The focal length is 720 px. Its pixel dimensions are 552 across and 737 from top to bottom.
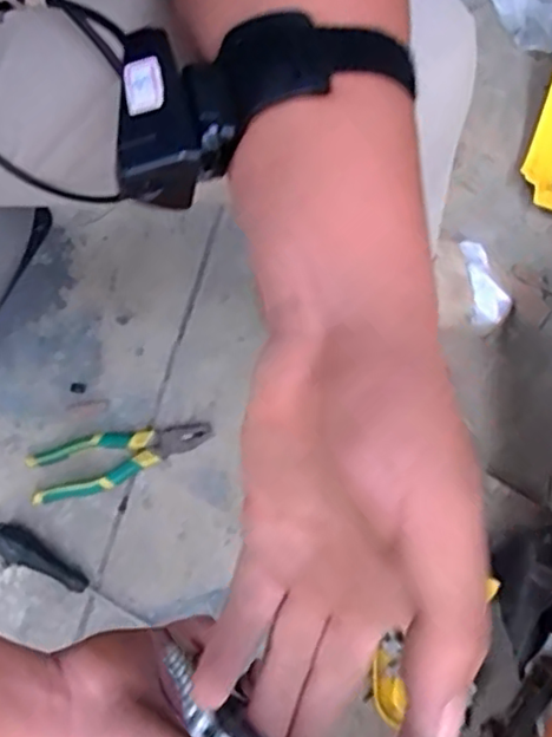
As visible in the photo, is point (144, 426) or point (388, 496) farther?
point (144, 426)

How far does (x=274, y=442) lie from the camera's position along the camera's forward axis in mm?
249

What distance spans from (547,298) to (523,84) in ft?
1.029

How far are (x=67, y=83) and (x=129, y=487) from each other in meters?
0.503

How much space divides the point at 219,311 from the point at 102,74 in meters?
0.472

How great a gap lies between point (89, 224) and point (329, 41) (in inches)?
26.06

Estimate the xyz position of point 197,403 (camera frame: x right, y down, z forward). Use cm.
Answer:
(-8.7, 3.6, 80.7)

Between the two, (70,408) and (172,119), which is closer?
(172,119)

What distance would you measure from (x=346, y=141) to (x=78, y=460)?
0.612 metres

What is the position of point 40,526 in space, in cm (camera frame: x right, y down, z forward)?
(-24.6, 16.2, 77.4)

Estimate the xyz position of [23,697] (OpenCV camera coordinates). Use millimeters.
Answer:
(-116, 149, 346)

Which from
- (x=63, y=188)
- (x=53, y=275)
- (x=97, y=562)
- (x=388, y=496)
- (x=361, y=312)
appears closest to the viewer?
(x=388, y=496)

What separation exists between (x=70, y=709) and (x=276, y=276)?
23.4cm

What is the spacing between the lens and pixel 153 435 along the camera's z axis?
2.627ft

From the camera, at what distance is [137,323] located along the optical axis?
846 millimetres

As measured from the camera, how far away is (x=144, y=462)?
78.4cm

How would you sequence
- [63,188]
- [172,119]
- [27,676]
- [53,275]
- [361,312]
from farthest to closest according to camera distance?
[53,275], [63,188], [27,676], [172,119], [361,312]

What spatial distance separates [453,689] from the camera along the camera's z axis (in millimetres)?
196

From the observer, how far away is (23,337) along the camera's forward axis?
83.6 centimetres

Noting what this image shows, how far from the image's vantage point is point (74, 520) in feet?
2.554

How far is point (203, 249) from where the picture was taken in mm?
843

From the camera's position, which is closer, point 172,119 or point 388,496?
point 388,496

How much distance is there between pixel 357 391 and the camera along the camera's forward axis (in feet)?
0.729
